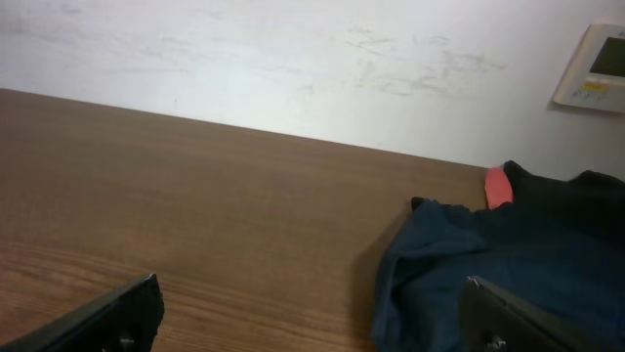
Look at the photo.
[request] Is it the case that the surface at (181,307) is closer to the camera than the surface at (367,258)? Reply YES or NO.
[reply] YES
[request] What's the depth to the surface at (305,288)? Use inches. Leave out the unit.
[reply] 12.2
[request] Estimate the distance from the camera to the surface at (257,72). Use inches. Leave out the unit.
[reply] 23.1
